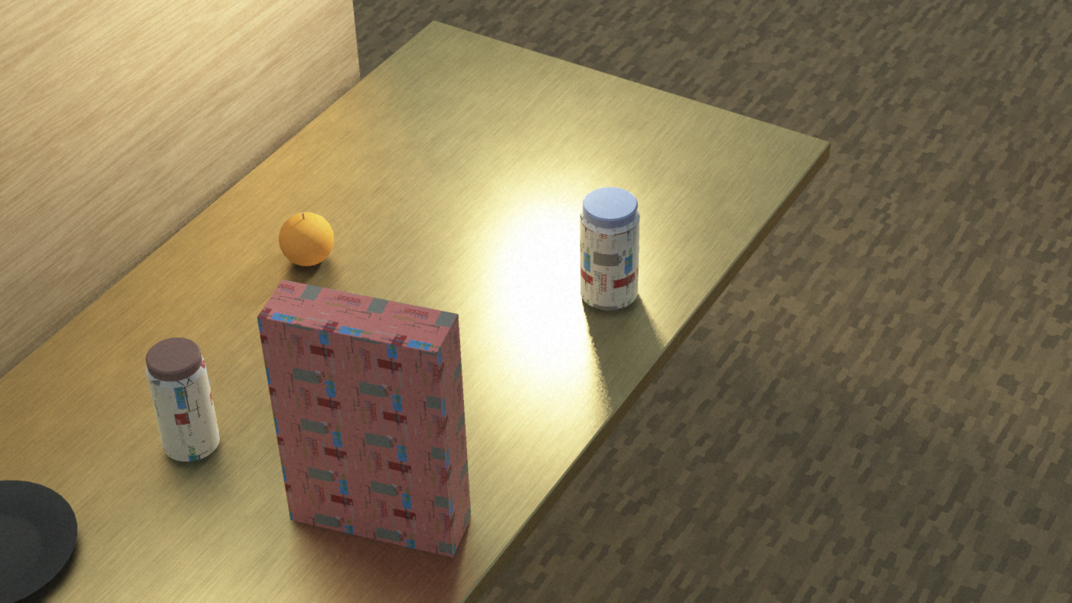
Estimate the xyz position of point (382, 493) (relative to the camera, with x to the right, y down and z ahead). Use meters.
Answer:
(-0.161, 0.202, 1.797)

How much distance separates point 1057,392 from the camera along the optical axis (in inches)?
129.03

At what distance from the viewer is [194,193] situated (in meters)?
2.55

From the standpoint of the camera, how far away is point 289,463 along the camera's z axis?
71.35 inches

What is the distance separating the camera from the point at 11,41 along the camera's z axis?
6.962ft

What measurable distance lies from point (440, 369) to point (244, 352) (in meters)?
0.50

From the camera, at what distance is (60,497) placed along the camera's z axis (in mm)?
1884

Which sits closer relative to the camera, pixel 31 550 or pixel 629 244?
pixel 31 550

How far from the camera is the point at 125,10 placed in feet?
7.51

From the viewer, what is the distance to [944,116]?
3987mm

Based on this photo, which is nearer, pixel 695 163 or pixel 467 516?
pixel 467 516

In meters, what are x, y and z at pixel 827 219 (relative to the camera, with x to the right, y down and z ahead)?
(0.630, -0.178, 3.700)

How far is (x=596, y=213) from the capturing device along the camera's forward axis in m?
2.04

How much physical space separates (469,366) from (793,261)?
5.456ft

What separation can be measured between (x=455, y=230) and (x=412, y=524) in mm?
556

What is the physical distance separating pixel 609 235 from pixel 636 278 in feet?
0.31

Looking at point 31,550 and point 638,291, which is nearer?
point 31,550
